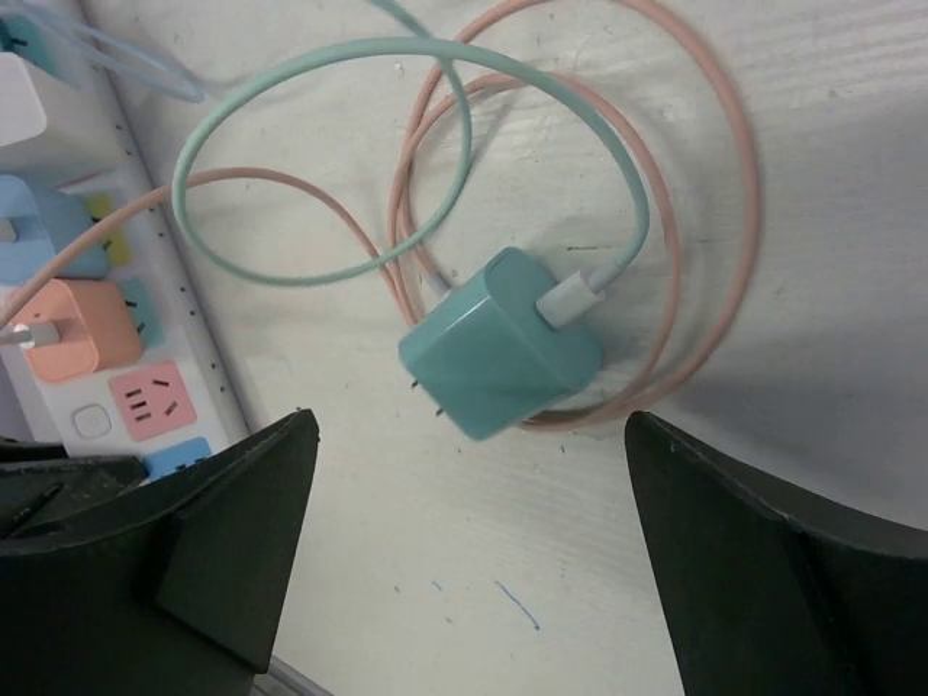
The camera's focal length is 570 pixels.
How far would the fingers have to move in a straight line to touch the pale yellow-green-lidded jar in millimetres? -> no pale yellow-green-lidded jar visible
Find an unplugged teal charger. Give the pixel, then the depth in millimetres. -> x=500, y=345, 149 mm
